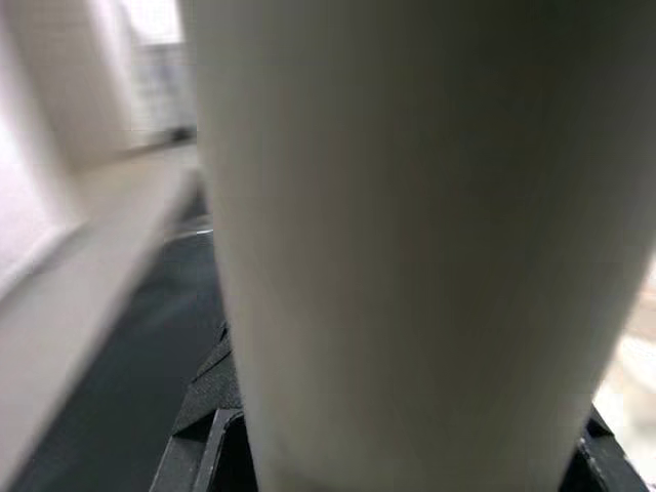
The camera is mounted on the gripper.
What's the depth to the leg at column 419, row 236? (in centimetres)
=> 4.8 cm
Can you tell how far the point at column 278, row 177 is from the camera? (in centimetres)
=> 4.9 cm
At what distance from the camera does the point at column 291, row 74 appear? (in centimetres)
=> 4.5 cm
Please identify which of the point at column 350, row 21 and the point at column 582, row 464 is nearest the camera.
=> the point at column 350, row 21
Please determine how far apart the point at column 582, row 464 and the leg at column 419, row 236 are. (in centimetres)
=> 4.9 cm
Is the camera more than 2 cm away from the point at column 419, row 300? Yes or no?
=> yes
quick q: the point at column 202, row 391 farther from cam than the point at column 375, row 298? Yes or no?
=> yes
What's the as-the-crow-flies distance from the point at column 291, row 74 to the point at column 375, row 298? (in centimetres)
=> 2.8 cm
